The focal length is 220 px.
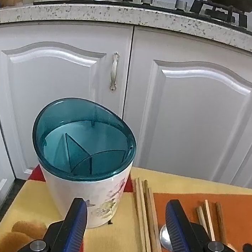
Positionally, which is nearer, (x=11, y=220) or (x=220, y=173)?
(x=11, y=220)

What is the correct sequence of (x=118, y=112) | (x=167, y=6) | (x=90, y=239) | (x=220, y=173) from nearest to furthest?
(x=90, y=239)
(x=118, y=112)
(x=220, y=173)
(x=167, y=6)

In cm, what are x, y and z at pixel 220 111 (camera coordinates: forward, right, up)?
(60.4, 27.8, 4.8)

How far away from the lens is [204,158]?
0.71 m

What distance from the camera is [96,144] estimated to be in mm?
300

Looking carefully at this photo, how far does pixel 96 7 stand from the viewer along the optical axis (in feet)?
1.54

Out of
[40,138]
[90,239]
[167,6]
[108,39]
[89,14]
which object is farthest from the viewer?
[167,6]

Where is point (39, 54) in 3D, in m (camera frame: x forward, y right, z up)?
(0.570, -0.244, 0.209)

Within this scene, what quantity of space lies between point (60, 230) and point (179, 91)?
1.824 feet

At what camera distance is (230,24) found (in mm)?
629

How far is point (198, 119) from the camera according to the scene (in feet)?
2.07

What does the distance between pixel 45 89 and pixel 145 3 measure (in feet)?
1.28

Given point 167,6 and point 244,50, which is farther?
point 167,6

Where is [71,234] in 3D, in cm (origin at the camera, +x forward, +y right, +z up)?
(8.1, -2.3, -4.5)

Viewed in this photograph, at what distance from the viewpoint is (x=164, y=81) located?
0.58 metres

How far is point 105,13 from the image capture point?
476 millimetres

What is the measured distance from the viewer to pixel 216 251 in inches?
2.61

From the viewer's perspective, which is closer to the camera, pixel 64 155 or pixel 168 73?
pixel 64 155

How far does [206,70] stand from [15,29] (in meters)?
0.54

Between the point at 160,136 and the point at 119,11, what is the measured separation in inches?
15.31

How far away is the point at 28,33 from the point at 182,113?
19.52 inches

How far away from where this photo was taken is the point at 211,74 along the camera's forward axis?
55.3 cm

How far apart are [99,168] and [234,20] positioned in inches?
30.17
